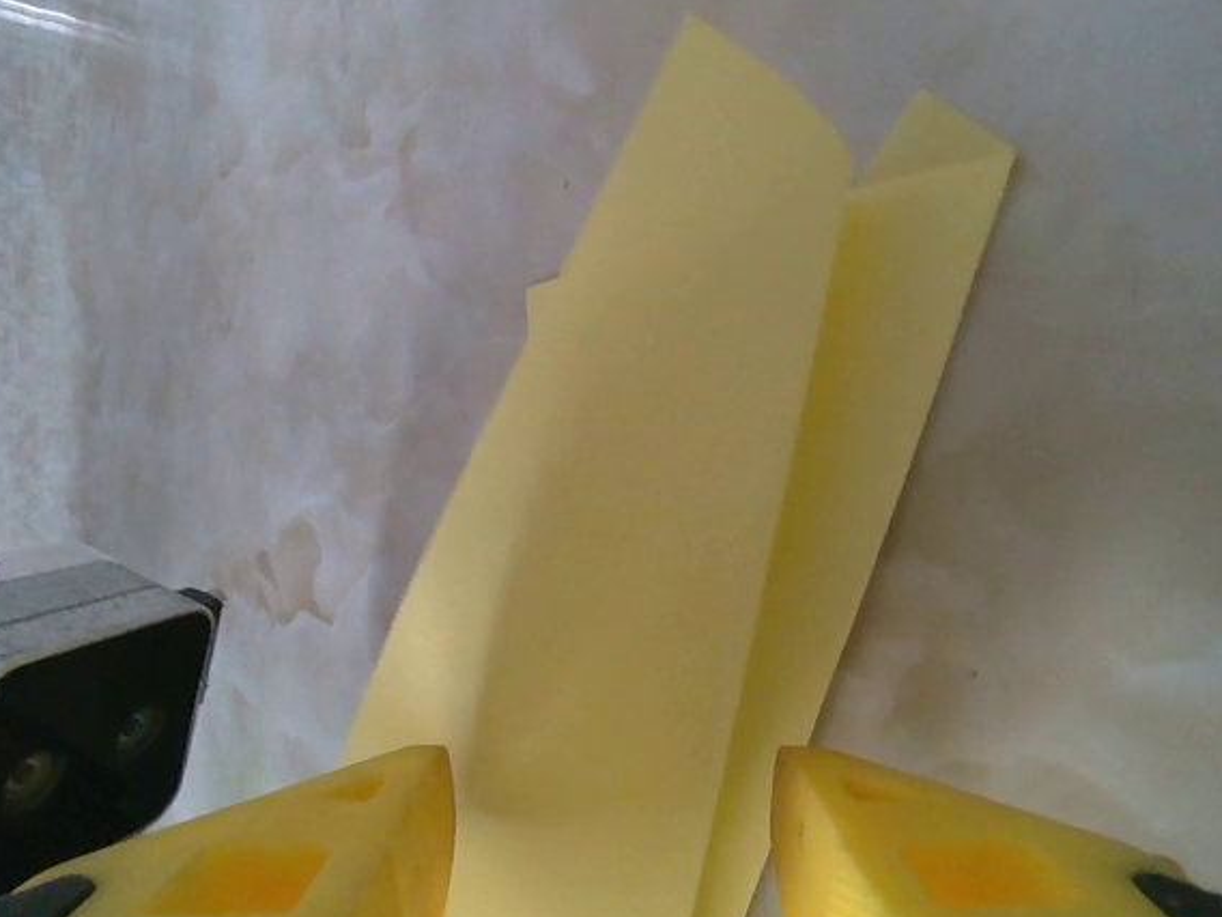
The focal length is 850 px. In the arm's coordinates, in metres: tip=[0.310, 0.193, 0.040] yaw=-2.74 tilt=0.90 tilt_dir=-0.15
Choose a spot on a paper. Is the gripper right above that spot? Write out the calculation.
Paper: pixel (624, 504)
Spot straight below the gripper: (649, 776)
Offset right in the picture ≈ -0.001 m
Offset up in the picture ≈ 0.031 m
Picture right, in the arm's axes = (cos(yaw), sin(yaw)) = (cos(-2.74), sin(-2.74)) = (-0.920, -0.391)
Picture up, in the arm's axes = (-sin(yaw), cos(yaw)) = (0.391, -0.920)
Move = offset right × picture right + offset up × picture up = -0.001 × (-0.920, -0.391) + 0.031 × (0.391, -0.920) = (0.013, -0.028) m
New position = tip + move = (0.310, 0.193) + (0.013, -0.028) = (0.323, 0.165) m
Length of the move = √(0.013² + (-0.028)²) = 0.031 m
Lined up (within 0.02 m)? 0.031 ≥ 0.02, so no
